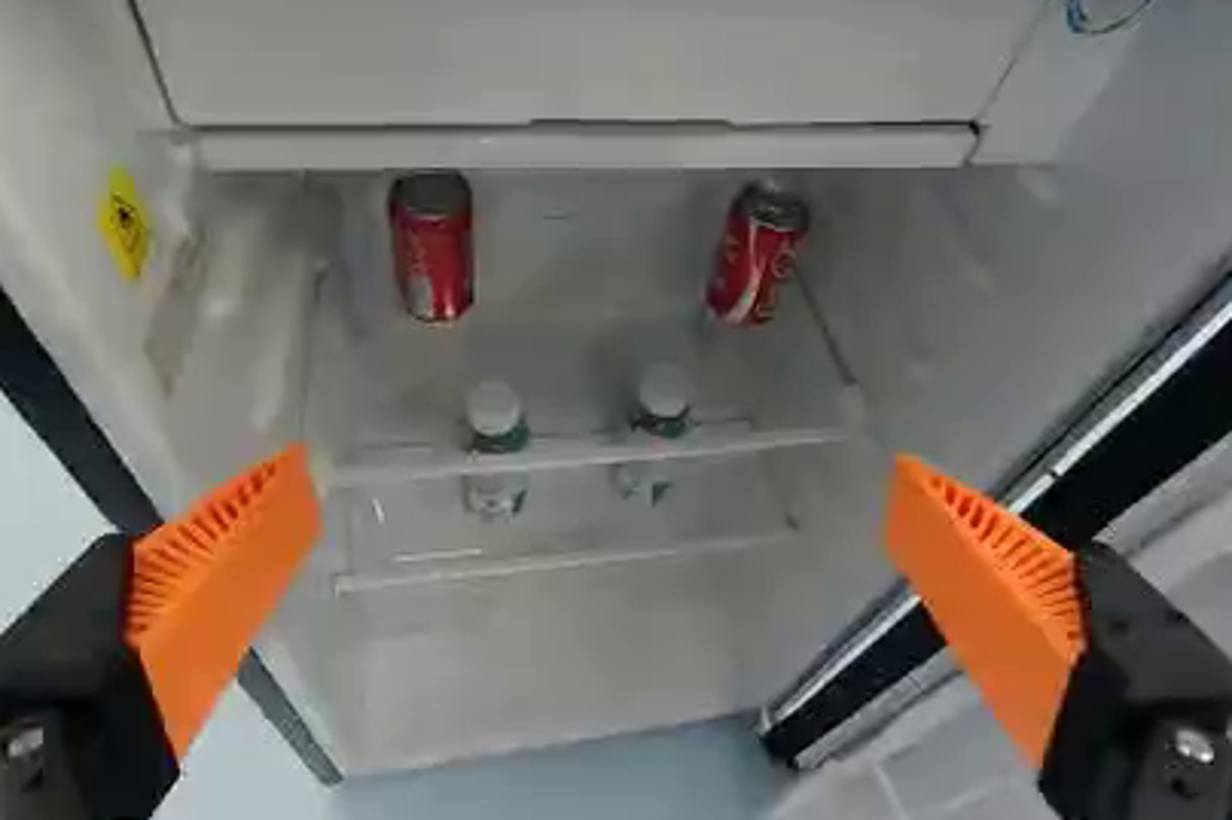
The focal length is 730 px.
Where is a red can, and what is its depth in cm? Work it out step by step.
Pixel: (428, 248)
Endpoints: (391, 248), (474, 248)
Span in the image = 474 − 391 = 83 px
True span ≈ 5.5 cm
Distance = focal length × true span / span in the image = 730 × 5.5 / 83 = 48.4 cm
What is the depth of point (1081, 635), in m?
0.118
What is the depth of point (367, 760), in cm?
64.5
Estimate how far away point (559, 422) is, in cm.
68.7
